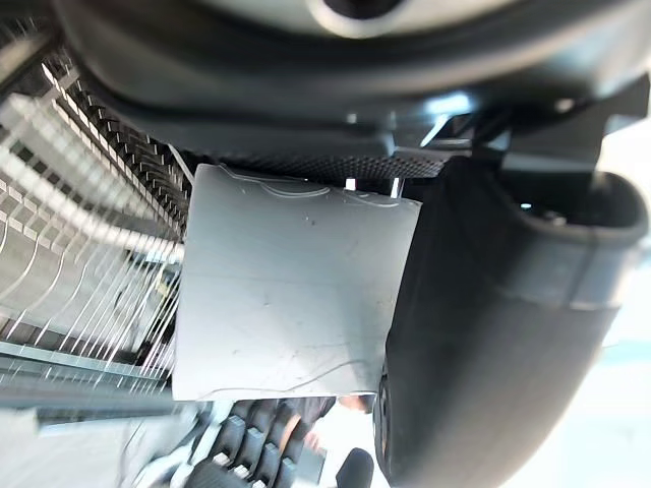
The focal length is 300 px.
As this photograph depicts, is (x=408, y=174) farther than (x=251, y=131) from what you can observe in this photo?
Yes

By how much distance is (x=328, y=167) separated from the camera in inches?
3.06

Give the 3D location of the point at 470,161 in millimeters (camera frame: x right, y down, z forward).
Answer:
(20, -15, 47)

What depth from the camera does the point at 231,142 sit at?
0.190 ft

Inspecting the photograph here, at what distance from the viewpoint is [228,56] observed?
0.042 m

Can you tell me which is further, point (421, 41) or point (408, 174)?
point (408, 174)

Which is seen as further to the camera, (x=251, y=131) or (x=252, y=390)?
(x=252, y=390)

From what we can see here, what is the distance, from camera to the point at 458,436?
2.27 inches

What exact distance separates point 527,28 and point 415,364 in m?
0.055

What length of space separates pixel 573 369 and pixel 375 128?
4.9 cm

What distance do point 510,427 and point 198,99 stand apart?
0.076 m

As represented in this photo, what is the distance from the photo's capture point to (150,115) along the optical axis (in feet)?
0.167

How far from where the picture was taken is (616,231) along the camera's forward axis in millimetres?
38

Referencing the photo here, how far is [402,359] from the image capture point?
0.213 ft

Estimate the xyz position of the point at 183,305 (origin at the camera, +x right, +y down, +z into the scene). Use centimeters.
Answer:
(-4.0, 1.2, 7.8)

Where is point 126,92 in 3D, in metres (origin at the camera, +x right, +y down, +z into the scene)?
(-0.033, -0.026, 0.047)

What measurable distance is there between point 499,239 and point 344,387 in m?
0.060

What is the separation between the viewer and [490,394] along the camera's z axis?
0.051 meters

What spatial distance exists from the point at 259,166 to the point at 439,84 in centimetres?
4.9

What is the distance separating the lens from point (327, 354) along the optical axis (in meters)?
0.083

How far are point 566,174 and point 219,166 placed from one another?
76mm
